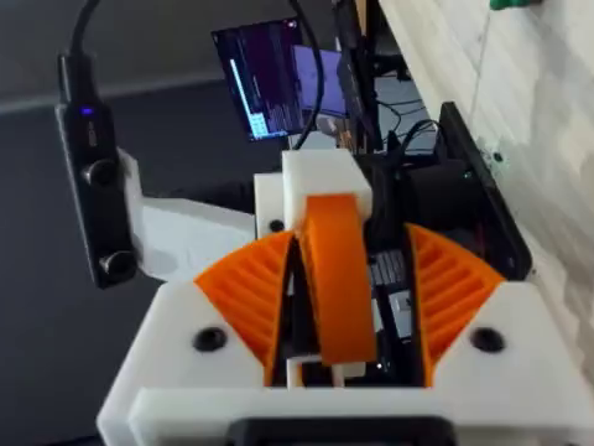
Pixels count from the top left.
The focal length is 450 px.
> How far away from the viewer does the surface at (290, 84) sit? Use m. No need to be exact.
It's about 2.23 meters away.
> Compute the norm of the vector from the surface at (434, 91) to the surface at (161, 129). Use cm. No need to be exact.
Somewhere around 335 centimeters.
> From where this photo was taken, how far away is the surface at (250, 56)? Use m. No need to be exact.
2.14 meters.
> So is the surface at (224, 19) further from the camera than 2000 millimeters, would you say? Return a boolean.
True
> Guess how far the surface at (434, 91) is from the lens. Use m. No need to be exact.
Approximately 0.50 meters.
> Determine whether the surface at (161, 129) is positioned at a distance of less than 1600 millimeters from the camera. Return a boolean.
False
